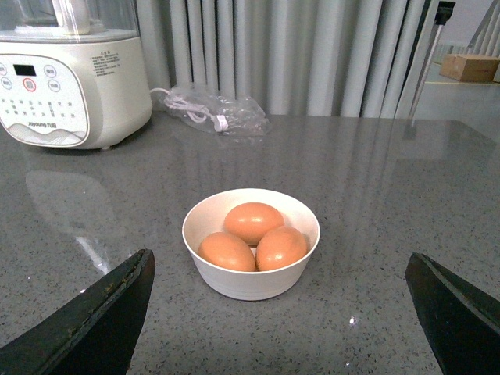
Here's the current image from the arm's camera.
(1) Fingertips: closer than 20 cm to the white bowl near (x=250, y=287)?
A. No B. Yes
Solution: B
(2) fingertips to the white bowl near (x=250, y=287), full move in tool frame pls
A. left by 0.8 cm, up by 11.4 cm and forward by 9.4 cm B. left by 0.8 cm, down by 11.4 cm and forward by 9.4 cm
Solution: B
